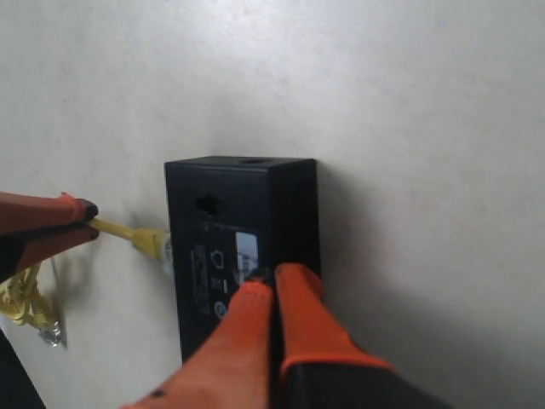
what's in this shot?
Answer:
Two orange and black grippers are working on a black box with a yellow cable at its side, on a pale surface.
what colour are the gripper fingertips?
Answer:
Orange-red
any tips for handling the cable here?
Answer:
Hold it close to the connector and keep it in line with the port, without bending it sharply.
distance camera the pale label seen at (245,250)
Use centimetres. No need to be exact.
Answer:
12 centimeters
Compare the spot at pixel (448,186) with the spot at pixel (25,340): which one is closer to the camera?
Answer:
The spot at pixel (448,186)
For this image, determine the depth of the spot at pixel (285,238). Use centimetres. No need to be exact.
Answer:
12 centimeters
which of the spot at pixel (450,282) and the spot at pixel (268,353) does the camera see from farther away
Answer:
The spot at pixel (450,282)
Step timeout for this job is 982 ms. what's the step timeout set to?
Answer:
The step timeout is 982 ms.
